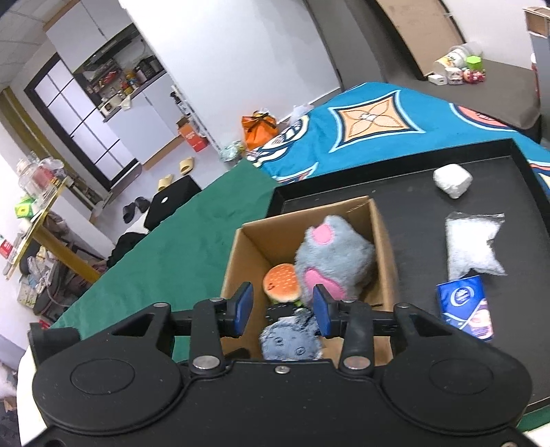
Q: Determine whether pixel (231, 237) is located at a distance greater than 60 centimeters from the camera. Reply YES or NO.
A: NO.
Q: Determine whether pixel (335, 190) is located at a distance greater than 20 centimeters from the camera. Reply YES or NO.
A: YES.
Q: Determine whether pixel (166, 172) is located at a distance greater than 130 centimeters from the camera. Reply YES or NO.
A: YES.
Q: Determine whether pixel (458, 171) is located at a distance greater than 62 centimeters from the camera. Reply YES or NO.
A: NO.
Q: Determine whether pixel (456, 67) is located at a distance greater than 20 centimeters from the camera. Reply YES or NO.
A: YES.
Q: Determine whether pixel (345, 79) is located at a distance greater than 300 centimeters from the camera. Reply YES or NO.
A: NO.
